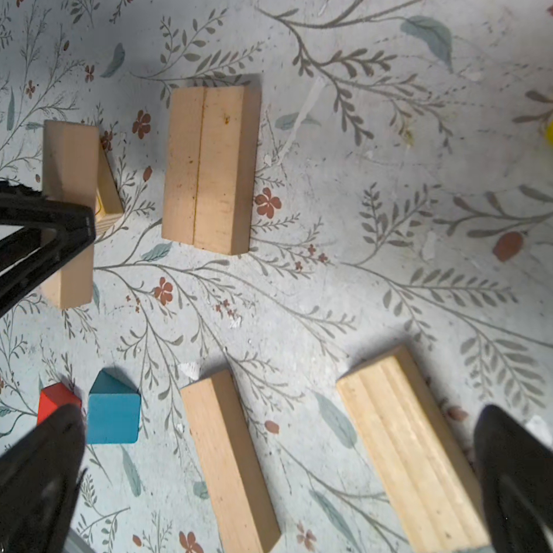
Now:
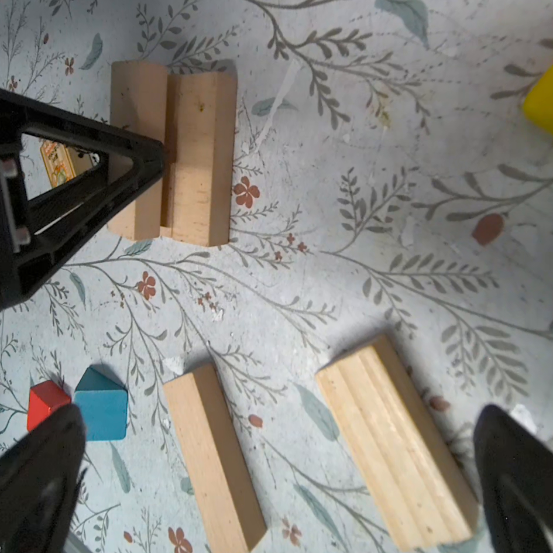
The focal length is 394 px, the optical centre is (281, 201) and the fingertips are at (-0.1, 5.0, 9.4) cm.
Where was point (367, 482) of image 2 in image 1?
[386, 488]
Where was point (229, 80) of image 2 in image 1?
[253, 94]
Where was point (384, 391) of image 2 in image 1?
[405, 400]
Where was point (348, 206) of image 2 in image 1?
[370, 220]
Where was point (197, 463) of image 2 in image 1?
[213, 467]
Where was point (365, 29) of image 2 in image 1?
[390, 51]
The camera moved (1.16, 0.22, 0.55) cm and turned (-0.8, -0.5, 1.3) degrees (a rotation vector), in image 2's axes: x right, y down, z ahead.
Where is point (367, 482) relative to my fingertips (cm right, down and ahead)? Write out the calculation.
In image 1: (386, 488)
Lens distortion: small
Corrected for the turn = (386, 488) rotated by (0.8, 0.5, -1.3) degrees = (395, 478)
Shift in x = 395 - 367 = 28 px
Pixels from centre = 395 - 281 = 114 px
Depth = (focal length * move right - pixels from centre * move ahead) / shift = (394 * 1.16 - 114 * 0.55) / 28 = (457.04 - 62.7) / 28 = 394.34 / 28 = 14.1 cm
Right of the camera ≈ 3.1 cm
Down from the camera ≈ 9.4 cm
From the fingertips = (right, down, depth) - fingertips = (3.1, 9.4, 14.1) - (-0.1, 5.0, 9.4) = (3.2, 4.4, 4.7) cm
Between the fingers? no
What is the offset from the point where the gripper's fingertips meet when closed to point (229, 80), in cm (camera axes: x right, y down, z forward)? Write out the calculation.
In image 1: (253, 94)
Lens distortion: small
Corrected for the turn = (253, 94) rotated by (0.8, 0.5, -1.3) degrees = (254, 89)
Shift in x = 254 - 229 = 25 px
Pixels from centre = 254 - 281 = -27 px
Depth = (focal length * move right - pixels from centre * move ahead) / shift = (394 * 1.16 - (-27) * 0.55) / 25 = (457.04 - (-14.85)) / 25 = 471.89 / 25 = 18.9 cm
Right of the camera ≈ -2.5 cm
Down from the camera ≈ -5.5 cm
From the fingertips = (right, down, depth) - fingertips = (-2.5, -5.5, 18.9) - (-0.1, 5.0, 9.4) = (-2.4, -10.5, 9.5) cm
Between the fingers? no
